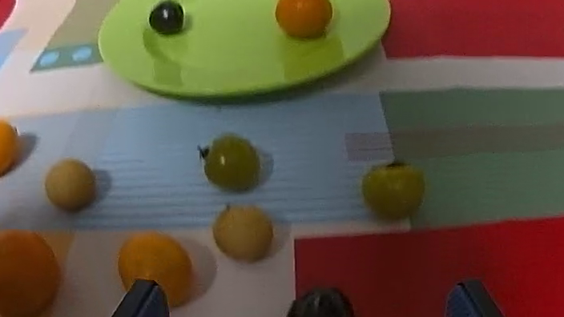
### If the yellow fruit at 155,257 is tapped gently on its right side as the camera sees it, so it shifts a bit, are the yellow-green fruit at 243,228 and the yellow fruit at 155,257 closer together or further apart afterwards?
further apart

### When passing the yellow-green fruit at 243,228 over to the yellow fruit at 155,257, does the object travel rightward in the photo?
no

